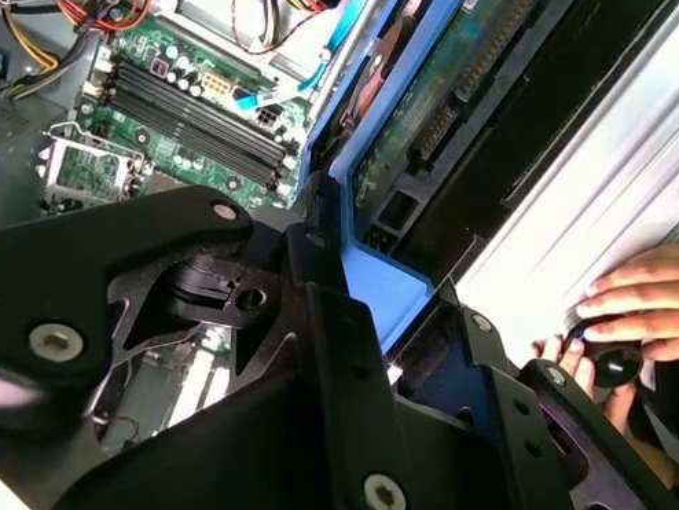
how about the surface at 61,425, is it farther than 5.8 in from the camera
no

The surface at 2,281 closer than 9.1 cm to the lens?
yes

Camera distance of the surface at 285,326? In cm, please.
9.9

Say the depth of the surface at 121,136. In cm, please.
40.6

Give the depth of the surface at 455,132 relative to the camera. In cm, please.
12.6

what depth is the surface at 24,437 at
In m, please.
0.065

